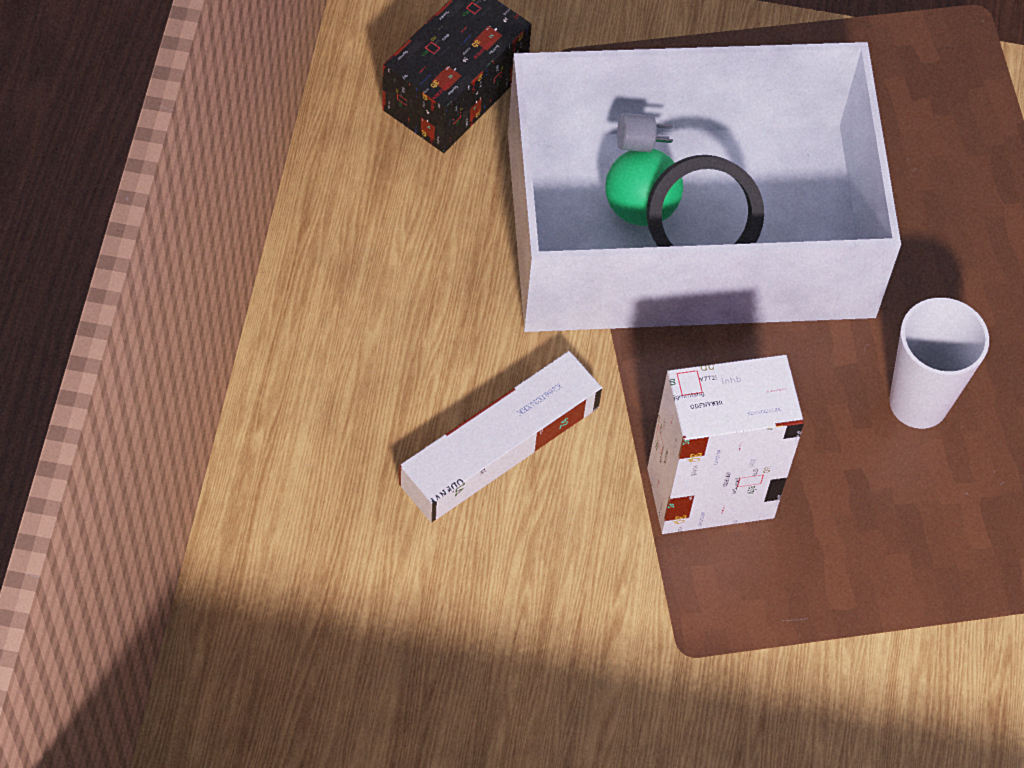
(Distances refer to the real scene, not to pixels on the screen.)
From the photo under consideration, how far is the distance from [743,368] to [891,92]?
44.7 cm

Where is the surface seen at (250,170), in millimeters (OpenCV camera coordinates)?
(-208, -170, 2056)

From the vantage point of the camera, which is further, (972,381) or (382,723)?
(972,381)

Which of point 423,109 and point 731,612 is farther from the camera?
point 423,109

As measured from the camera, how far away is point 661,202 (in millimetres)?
2149

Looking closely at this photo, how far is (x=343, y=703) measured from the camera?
200.8 cm

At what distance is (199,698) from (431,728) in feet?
0.597

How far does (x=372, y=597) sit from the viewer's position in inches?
80.77

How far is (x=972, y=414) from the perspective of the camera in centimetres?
215.4

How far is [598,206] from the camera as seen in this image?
2.231 metres

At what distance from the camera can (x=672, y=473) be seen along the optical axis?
200.5cm

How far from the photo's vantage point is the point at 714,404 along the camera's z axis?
1.955m

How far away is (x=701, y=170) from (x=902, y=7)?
1096mm

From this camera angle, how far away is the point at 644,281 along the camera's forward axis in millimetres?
2112

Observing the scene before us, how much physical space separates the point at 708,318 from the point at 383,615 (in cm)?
38.1

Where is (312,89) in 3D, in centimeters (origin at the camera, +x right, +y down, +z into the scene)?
(-17.6, -26.0, 227.9)

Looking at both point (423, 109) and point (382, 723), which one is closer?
point (382, 723)
